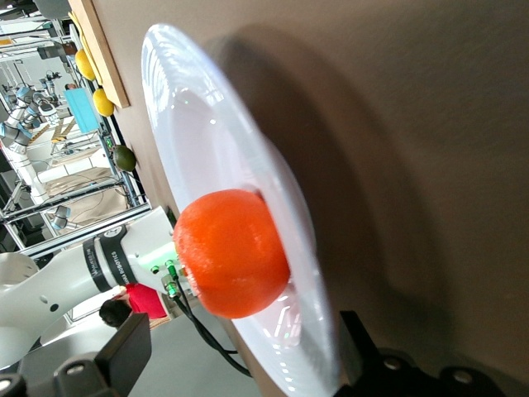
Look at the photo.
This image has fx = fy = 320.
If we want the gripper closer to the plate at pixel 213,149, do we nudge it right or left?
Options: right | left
left
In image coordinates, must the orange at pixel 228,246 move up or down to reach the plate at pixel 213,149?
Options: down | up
up
